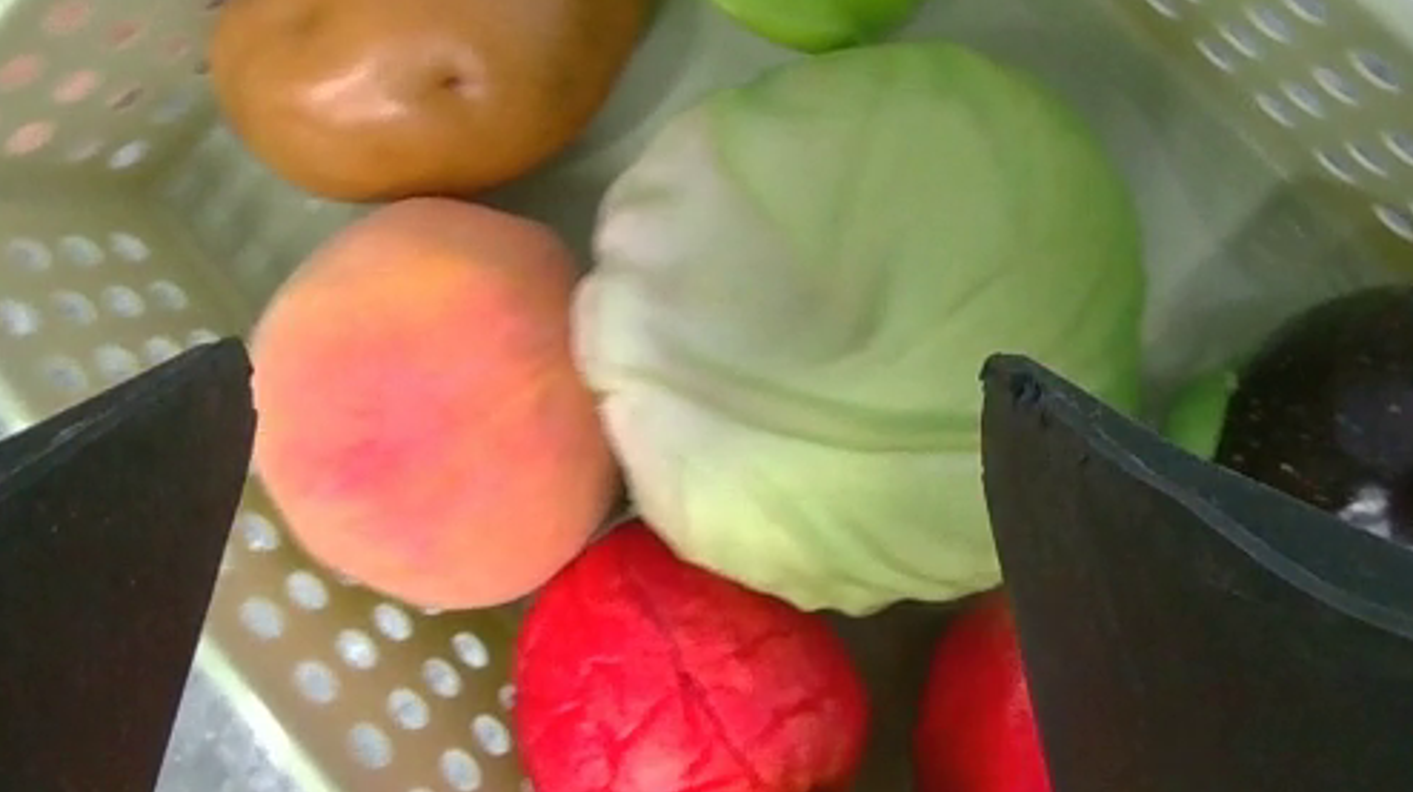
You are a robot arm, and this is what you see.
To fit around the pale green cabbage at 870,218, the fingers should spread 92 millimetres.
